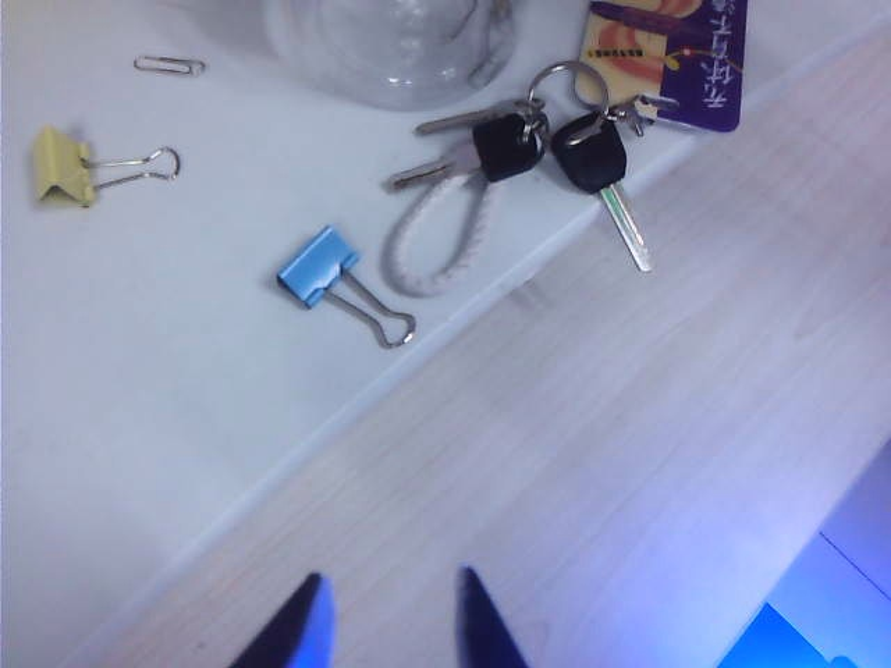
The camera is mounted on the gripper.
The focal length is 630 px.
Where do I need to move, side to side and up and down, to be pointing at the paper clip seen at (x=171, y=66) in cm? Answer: left: 10.4 centimetres, up: 5.1 centimetres
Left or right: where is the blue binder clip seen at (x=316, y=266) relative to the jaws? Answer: left
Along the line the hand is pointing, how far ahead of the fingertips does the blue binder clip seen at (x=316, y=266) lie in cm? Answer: 13.3 centimetres
